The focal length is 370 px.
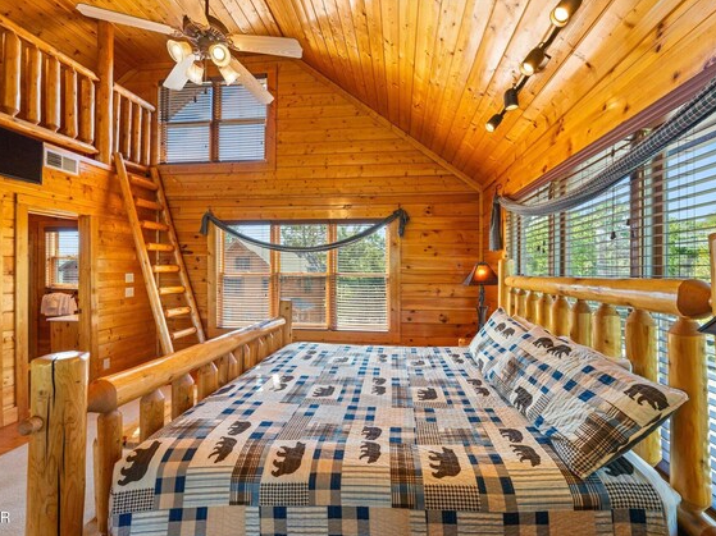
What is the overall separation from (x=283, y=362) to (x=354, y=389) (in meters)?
0.64

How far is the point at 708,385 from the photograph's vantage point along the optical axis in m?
1.15

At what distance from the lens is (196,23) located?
2343mm

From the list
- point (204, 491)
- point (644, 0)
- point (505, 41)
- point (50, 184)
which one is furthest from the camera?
point (50, 184)

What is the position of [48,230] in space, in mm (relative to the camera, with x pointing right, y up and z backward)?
(-4216, 505, -5044)

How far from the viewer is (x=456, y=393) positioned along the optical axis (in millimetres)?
1747

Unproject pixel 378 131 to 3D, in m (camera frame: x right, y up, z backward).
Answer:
(0.25, 1.63, -4.36)

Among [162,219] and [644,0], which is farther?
[162,219]

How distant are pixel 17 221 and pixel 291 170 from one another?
8.57 ft

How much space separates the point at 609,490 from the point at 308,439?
906mm

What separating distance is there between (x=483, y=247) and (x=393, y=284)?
111 cm

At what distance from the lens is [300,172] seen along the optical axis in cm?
448

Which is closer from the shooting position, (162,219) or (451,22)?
(451,22)

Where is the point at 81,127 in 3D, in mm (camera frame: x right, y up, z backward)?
(-2831, 1442, -3796)

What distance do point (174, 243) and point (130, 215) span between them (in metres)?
0.67

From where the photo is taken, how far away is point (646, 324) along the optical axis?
1.28 m

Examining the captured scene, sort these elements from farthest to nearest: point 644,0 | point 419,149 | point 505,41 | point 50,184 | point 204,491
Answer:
point 419,149
point 50,184
point 505,41
point 644,0
point 204,491

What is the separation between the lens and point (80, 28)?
413 cm

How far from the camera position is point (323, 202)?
14.6 ft

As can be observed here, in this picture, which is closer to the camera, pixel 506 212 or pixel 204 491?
pixel 204 491

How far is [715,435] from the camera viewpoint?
112cm

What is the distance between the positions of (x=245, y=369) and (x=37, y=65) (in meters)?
3.37

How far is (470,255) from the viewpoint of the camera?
4.25m
